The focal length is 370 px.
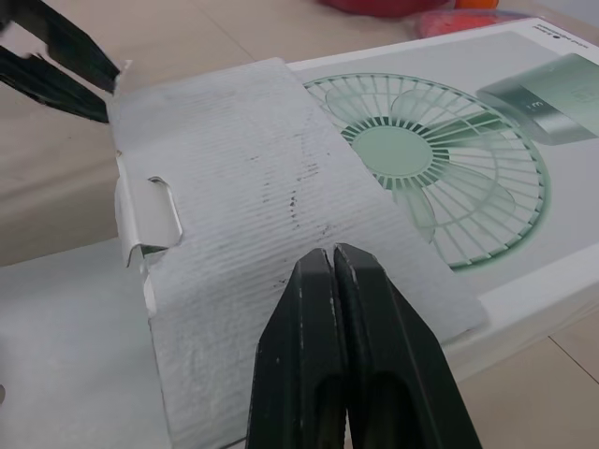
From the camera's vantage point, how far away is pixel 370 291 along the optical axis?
0.237ft

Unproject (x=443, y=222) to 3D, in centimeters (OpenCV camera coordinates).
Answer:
(4.7, -0.1, 12.0)

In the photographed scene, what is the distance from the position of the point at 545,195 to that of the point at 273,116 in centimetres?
10.5

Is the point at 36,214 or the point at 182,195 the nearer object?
the point at 182,195

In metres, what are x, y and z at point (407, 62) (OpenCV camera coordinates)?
(0.054, -0.082, 0.184)

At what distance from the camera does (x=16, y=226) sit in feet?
0.72

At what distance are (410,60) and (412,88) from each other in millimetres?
26

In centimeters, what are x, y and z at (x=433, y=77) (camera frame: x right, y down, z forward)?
(6.3, -7.1, 17.5)

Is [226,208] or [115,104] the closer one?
[226,208]

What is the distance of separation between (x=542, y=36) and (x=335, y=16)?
27.5 centimetres

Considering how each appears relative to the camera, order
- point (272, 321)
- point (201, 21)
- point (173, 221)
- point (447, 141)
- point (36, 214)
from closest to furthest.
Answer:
point (272, 321), point (173, 221), point (447, 141), point (36, 214), point (201, 21)

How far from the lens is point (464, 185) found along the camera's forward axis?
0.13 m

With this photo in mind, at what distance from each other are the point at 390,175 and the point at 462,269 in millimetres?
42

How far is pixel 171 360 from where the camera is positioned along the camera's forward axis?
3.44 inches

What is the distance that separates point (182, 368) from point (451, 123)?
0.446ft

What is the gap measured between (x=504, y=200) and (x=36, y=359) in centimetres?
21.0

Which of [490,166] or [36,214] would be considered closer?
[490,166]

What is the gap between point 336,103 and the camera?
16.1 cm

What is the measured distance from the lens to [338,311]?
0.07 meters

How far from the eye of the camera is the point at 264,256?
10.6 centimetres

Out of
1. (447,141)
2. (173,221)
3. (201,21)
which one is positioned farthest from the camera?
(201,21)

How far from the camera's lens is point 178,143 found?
0.14 meters

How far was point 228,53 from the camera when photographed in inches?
14.16
